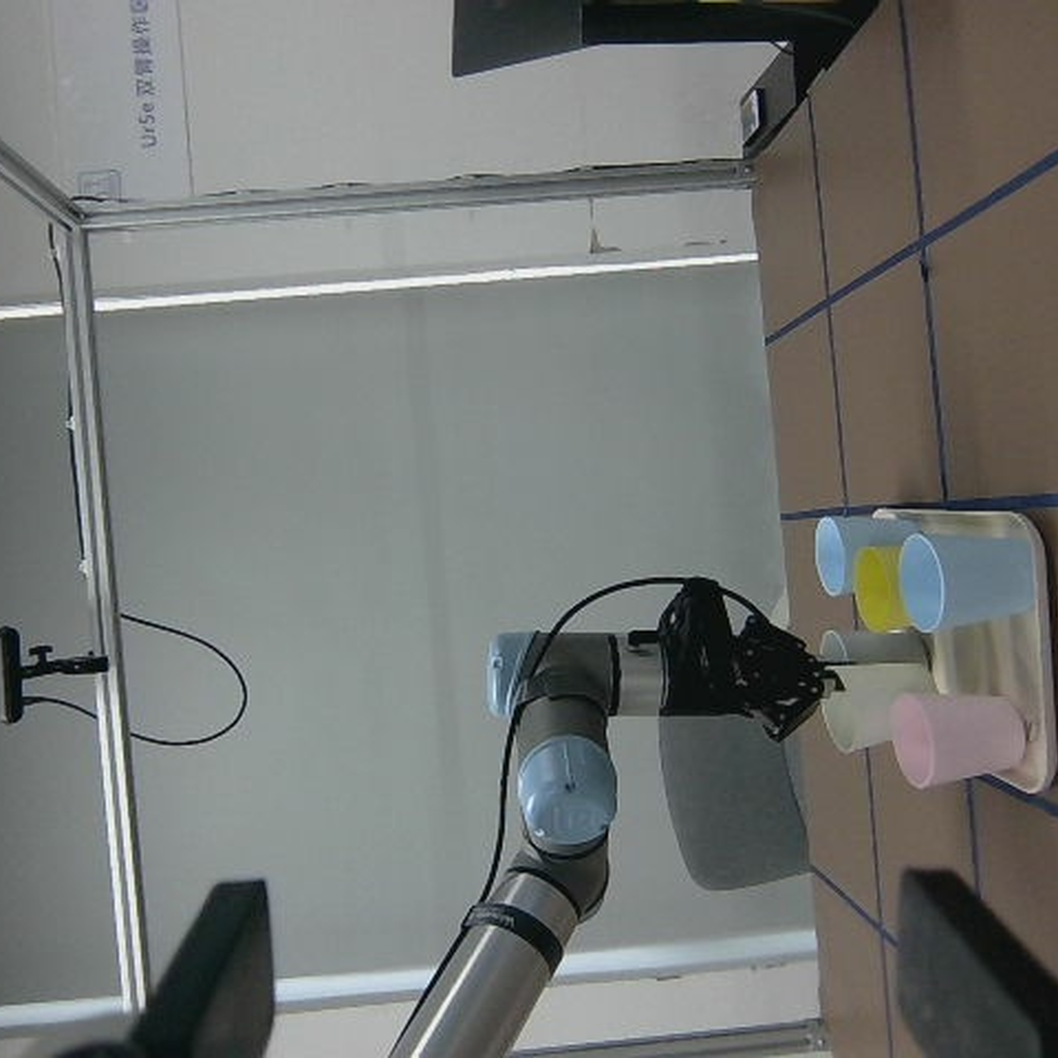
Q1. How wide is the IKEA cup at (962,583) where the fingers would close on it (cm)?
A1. Something like 6.6 cm.

